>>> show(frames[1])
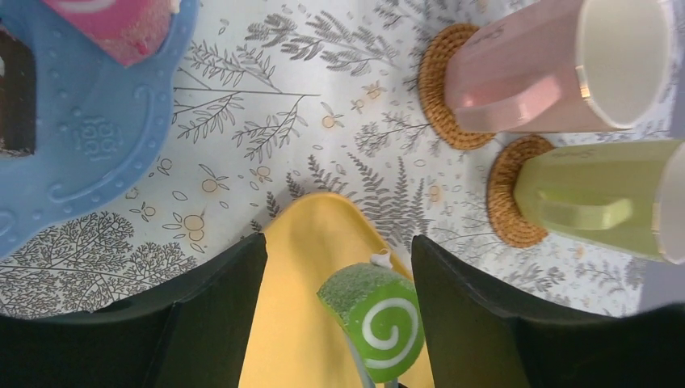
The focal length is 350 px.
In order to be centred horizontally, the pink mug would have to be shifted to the left.
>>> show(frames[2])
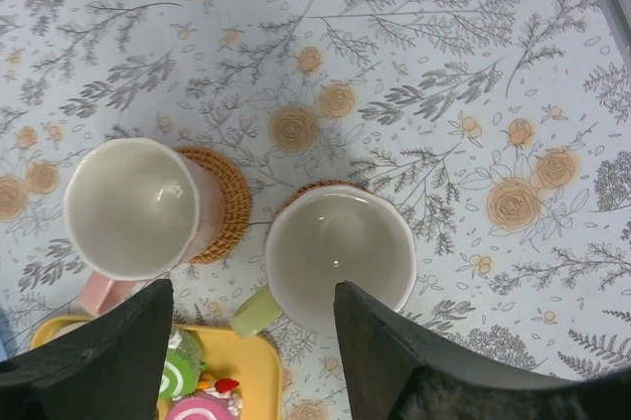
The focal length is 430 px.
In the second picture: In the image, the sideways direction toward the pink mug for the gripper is left.
